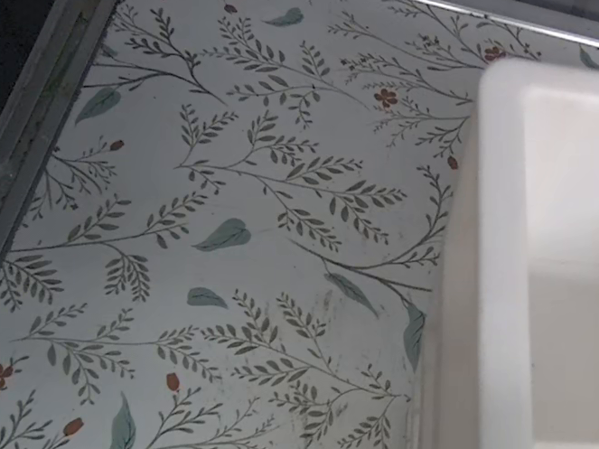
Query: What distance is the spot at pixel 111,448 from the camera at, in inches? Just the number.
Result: 14.2
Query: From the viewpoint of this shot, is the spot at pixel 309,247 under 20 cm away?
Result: No
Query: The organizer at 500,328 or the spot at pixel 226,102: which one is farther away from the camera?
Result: spot at pixel 226,102
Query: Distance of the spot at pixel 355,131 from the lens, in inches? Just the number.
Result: 17.3
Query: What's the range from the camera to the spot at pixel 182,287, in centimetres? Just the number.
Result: 39.9
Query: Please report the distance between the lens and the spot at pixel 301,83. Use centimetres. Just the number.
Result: 46.1
